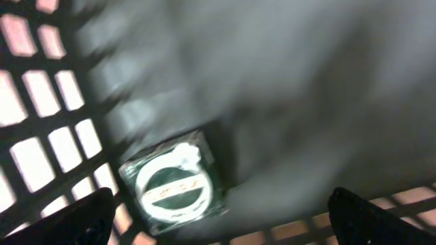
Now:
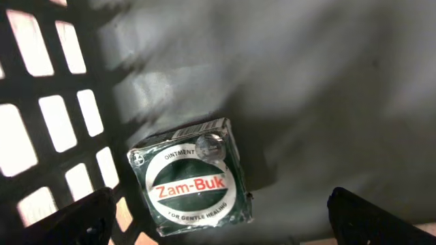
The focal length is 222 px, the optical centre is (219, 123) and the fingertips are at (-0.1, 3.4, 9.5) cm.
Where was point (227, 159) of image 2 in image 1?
[201, 163]
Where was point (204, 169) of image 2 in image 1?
[183, 173]
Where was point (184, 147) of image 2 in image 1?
[165, 157]
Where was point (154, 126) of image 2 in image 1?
[142, 143]
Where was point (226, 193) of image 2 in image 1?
[202, 192]
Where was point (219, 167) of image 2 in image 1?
[195, 171]
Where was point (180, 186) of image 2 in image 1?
[165, 190]
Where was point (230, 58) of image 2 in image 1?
[202, 80]
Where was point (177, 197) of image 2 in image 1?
[164, 199]
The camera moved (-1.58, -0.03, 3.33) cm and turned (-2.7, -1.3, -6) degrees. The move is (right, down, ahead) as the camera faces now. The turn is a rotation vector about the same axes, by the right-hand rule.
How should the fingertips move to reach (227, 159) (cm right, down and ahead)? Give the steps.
Same point in image 1: (201, 163)
Lens distortion: small
Without the rotation = (201, 163) rotated by (2.7, 1.3, 6) degrees = (203, 150)
Shift in x = 203 - 227 = -24 px
Pixels from centre = 203 - 219 = -16 px
Depth = (focal length × move right - pixels from centre × move ahead) / shift = (222 × (-1.58) - (-16) × 3.33) / (-24) = (-350.76 - (-53.28)) / (-24) = -297.48 / (-24) = 12.4 cm
Right of the camera = (x - centre x) × depth / focal length = (227 - 219) × 12.4 / 222 = 0.4 cm
Down from the camera = (y - centre y) × depth / focal length = (159 - 123) × 12.4 / 222 = 2.0 cm
Offset = (right, down, depth) - fingertips = (0.4, 2.0, 12.4) - (-0.1, 3.4, 9.5) = (0.5, -1.4, 2.9) cm
Between the fingers? no
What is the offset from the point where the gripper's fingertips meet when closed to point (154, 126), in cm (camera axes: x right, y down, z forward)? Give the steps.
Same point in image 1: (142, 143)
Lens distortion: small
Without the rotation = (142, 143) rotated by (2.7, 1.3, 6) degrees = (147, 125)
Shift in x = 147 - 154 = -7 px, too small to triangulate
Estimated depth ≈ 15.6 cm
Right of the camera = (x - centre x) × depth / focal length = (154 - 219) × 15.6 / 222 = -4.6 cm
Down from the camera = (y - centre y) × depth / focal length = (126 - 123) × 15.6 / 222 = 0.2 cm
Offset = (right, down, depth) - fingertips = (-4.6, 0.2, 15.6) - (-0.1, 3.4, 9.5) = (-4.5, -3.2, 6.1) cm
Between the fingers? no
